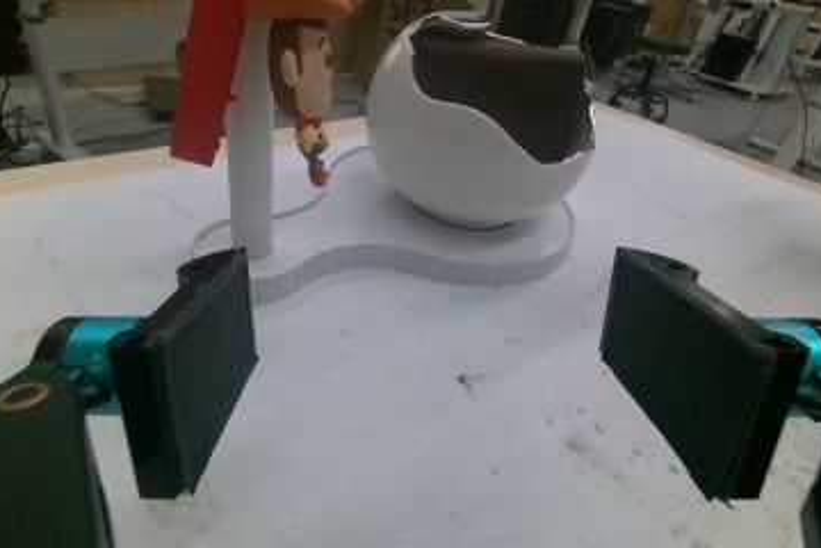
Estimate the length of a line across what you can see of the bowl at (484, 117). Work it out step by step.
Physical size ≈ 12.7 cm
Opposite edges: (366, 122), (593, 111)
Size in pixels = sqrt((593 - 366)^2 + (122 - 111)^2) = 227 px
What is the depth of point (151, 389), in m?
0.068
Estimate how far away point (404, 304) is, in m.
0.256
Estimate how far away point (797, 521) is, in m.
0.185
